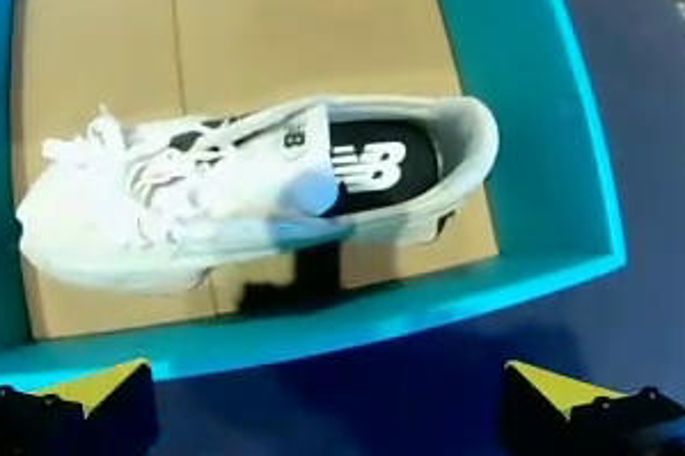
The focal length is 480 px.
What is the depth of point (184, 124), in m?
0.279
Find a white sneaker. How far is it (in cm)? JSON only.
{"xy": [147, 205], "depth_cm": 23.7}
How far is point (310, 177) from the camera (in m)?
0.217
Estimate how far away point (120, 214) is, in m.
0.239
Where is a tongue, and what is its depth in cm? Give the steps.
Pixel: (280, 170)
Endpoints: (267, 128), (271, 213)
Size in pixels = sqrt((271 - 267)^2 + (213 - 128)^2) = 85 px
Actual size ≈ 4.2 cm
Depth = focal length * actual size / size in pixels = 480 * 4.2 / 85 = 23.7 cm
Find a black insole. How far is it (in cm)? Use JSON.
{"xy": [386, 159], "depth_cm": 29.2}
